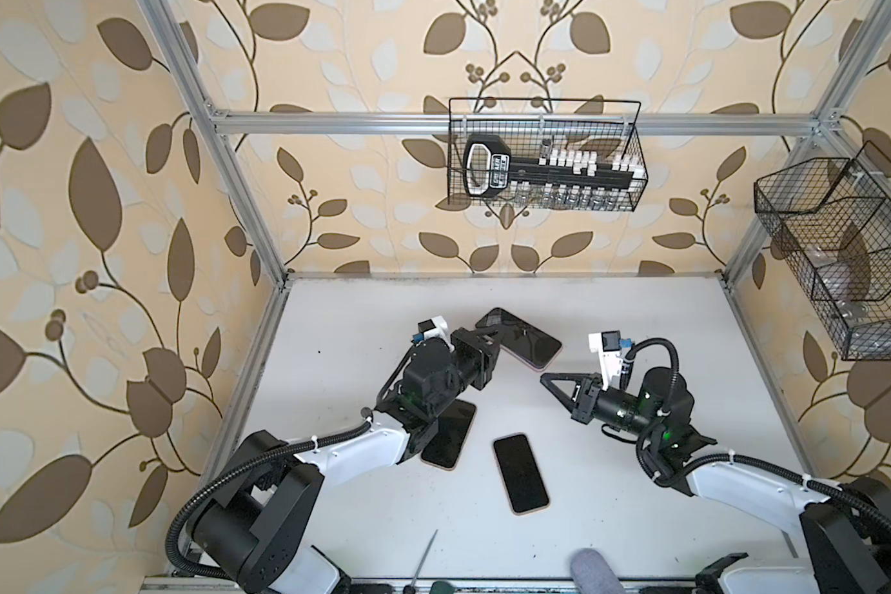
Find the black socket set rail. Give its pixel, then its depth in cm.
(490, 169), 85.1 cm
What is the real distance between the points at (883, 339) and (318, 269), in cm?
116.3
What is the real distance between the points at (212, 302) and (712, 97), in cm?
106.7
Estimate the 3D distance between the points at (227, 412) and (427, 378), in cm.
63.6
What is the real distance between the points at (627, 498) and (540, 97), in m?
0.769
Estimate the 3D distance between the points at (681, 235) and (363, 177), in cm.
76.8
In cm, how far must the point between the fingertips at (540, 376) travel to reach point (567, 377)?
5.2
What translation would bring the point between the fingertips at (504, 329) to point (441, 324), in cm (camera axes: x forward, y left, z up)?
-1.1, 10.8, 0.8
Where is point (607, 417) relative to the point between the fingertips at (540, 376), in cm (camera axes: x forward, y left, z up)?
-6.9, -9.3, -5.4
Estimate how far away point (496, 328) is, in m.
0.813
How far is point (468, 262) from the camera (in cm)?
123.8
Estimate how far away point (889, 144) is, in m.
0.787
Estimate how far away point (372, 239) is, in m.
1.188
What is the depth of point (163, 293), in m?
0.841
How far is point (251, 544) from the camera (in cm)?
44.3
